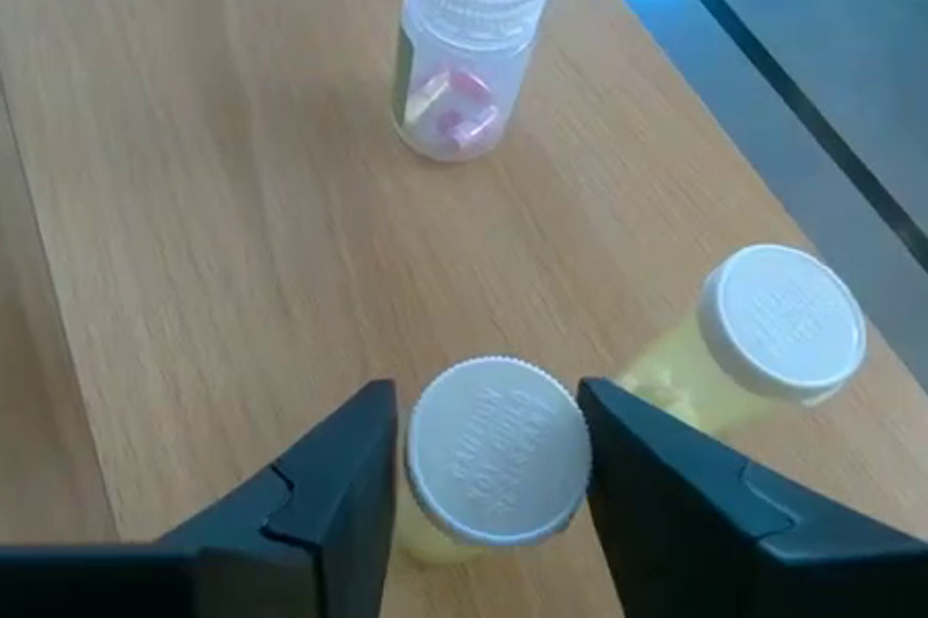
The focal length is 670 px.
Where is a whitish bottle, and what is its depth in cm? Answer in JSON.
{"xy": [471, 33], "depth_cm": 15.2}
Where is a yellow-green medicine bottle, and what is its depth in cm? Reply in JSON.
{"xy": [498, 450], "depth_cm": 9.3}
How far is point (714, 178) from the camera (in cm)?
19.8
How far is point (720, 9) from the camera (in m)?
1.766
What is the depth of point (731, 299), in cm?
10.8
